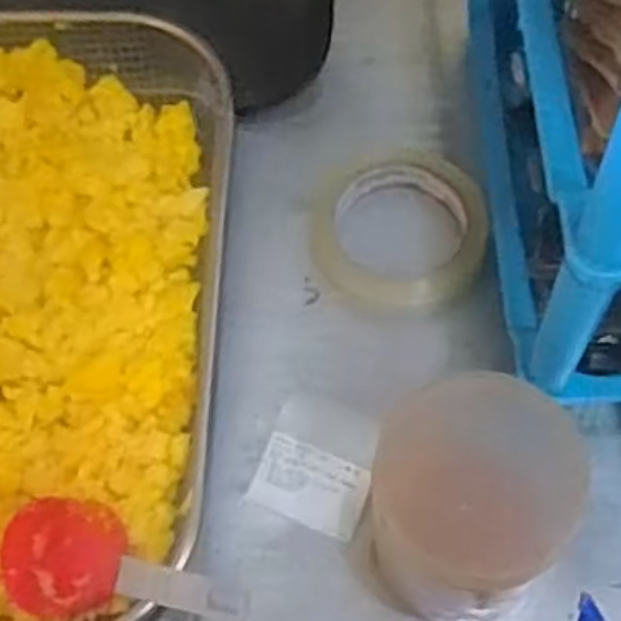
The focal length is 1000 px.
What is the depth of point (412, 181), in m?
0.568
